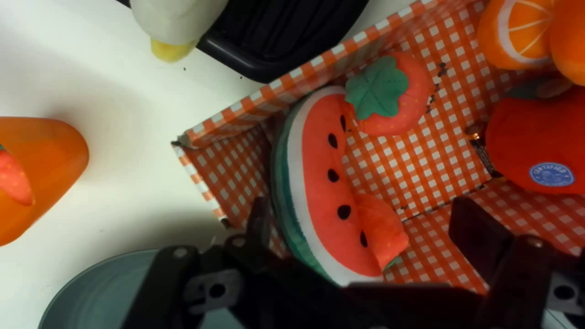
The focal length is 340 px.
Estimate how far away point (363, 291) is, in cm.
9.2
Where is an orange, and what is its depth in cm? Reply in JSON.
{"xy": [514, 22], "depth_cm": 19.2}
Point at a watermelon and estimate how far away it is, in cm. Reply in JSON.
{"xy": [320, 223], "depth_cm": 18.3}
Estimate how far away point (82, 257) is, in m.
0.295
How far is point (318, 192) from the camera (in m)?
0.186
